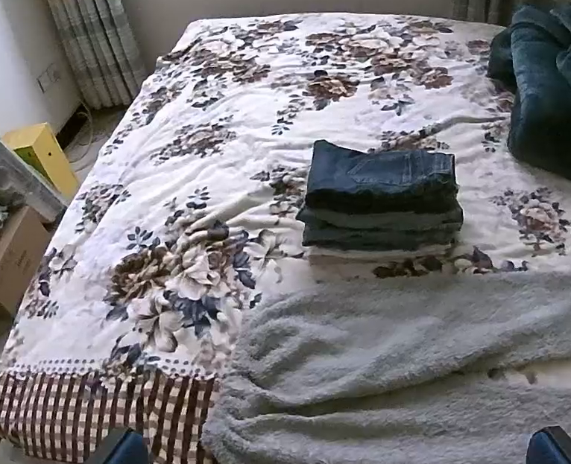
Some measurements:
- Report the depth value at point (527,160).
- 115.9 cm
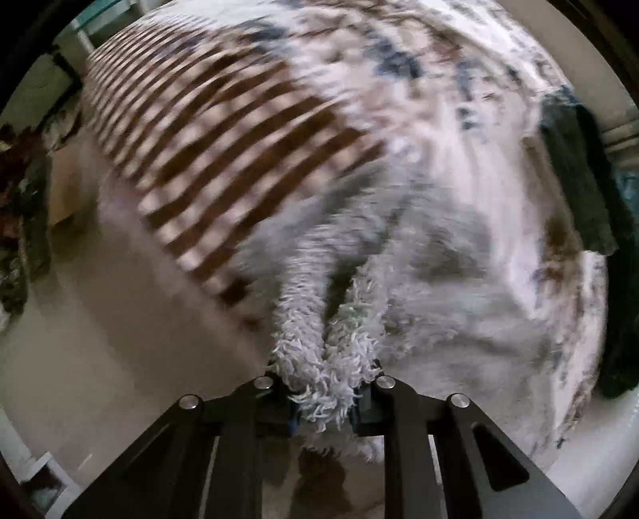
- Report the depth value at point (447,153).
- 23.3 cm
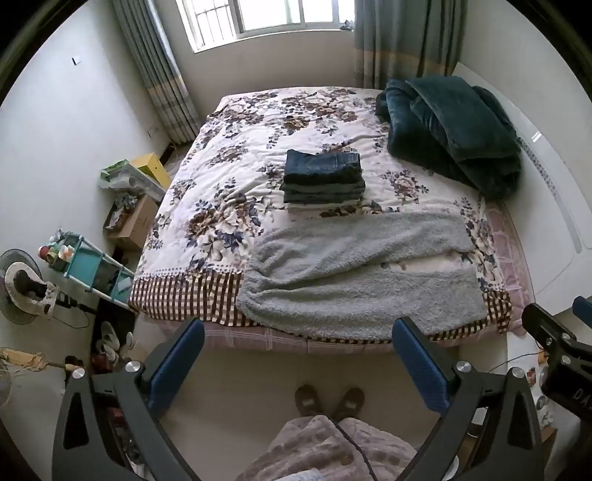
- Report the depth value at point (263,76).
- 167.1 cm
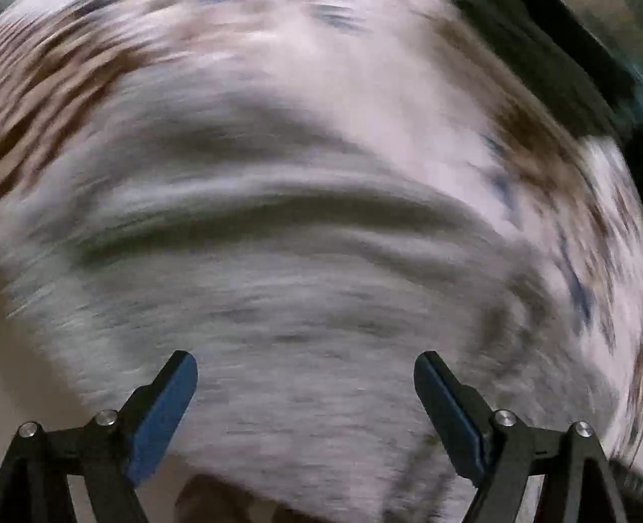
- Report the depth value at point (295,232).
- 19.2 cm
